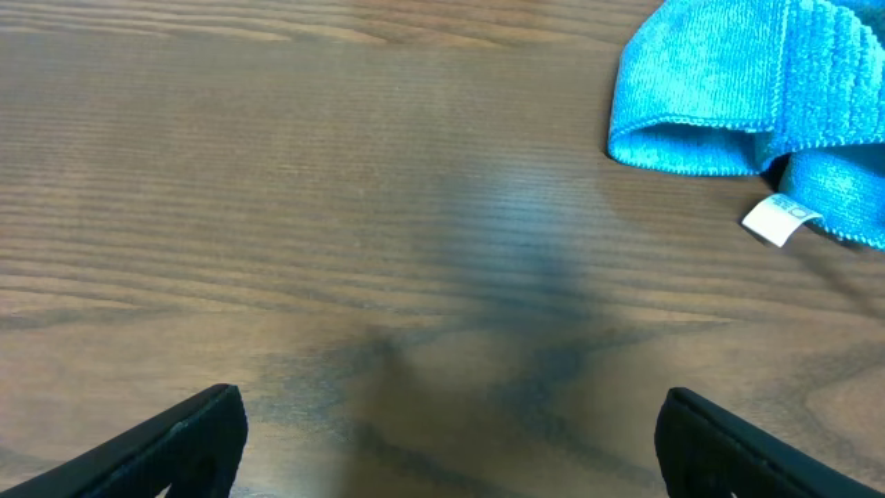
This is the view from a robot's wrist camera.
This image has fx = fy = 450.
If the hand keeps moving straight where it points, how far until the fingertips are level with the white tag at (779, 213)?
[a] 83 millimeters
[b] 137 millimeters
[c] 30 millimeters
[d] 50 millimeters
[b]

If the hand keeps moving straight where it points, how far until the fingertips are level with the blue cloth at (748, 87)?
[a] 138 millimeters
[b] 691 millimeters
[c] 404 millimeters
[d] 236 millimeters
[a]

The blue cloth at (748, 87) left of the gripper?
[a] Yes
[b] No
[b]

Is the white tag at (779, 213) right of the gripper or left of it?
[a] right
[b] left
[a]

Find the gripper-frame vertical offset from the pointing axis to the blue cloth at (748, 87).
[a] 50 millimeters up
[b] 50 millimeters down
[a]

